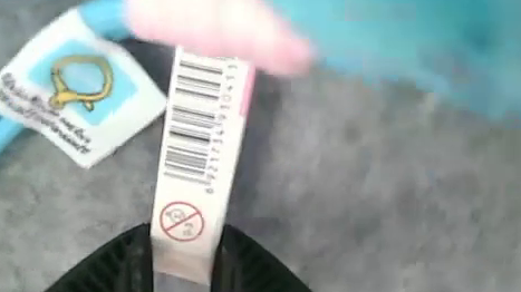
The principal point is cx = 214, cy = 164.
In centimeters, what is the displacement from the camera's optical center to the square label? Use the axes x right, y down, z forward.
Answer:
(-3.0, -1.5, 10.6)
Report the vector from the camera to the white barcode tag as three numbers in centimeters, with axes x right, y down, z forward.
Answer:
(-0.3, -0.2, 10.8)
